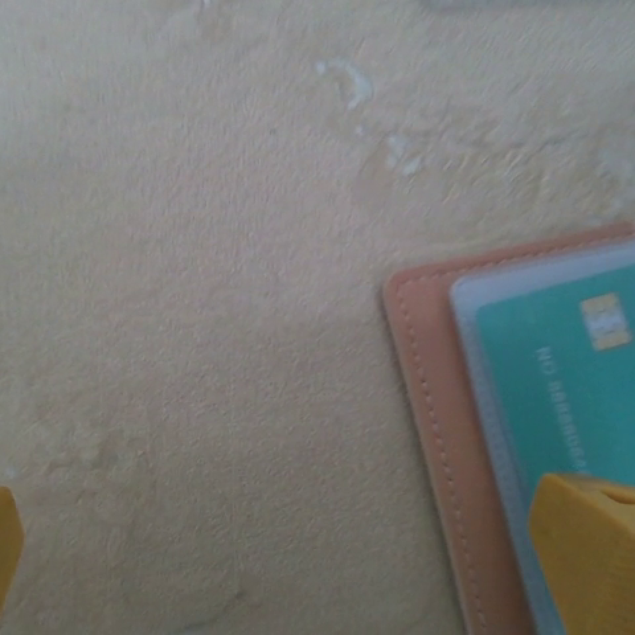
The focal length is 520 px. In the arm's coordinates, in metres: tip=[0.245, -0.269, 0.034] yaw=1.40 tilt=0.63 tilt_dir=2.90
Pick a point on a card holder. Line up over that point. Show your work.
Card holder: pixel (429, 423)
Going straight down, the gripper lands at: (264, 487)
Gap right in the picture ~ 0.035 m
Gap up in the picture ~ 0.013 m
Picture right, in the arm's axes = (cos(yaw), sin(yaw)) = (cos(1.40), sin(1.40)) = (0.170, 0.985)
Picture up, in the arm's axes = (-sin(yaw), cos(yaw)) = (-0.985, 0.170)
Move = gap right * picture right + gap up * picture up = 0.035 * (0.170, 0.985) + 0.013 * (-0.985, 0.170) = (-0.007, 0.037) m
New position = tip + move = (0.245, -0.269) + (-0.007, 0.037) = (0.238, -0.232) m
Distance to move = sqrt((-0.007)**2 + 0.037**2) = 0.038 m
Lined up already (within 0.02 m)? 0.038 >= 0.02, so no
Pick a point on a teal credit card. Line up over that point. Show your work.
Teal credit card: pixel (588, 382)
Going straight down, the gripper lands at: (264, 487)
Gap right in the picture ~ 0.066 m
Gap up in the picture ~ 0.022 m
Picture right, in the arm's axes = (cos(yaw), sin(yaw)) = (cos(1.40), sin(1.40)) = (0.170, 0.985)
Picture up, in the arm's axes = (-sin(yaw), cos(yaw)) = (-0.985, 0.170)
Move = gap right * picture right + gap up * picture up = 0.066 * (0.170, 0.985) + 0.022 * (-0.985, 0.170) = (-0.010, 0.069) m
New position = tip + move = (0.245, -0.269) + (-0.010, 0.069) = (0.235, -0.200) m
Distance to move = sqrt((-0.010)**2 + 0.069**2) = 0.070 m
Lined up already (within 0.02 m)? 0.070 >= 0.02, so no
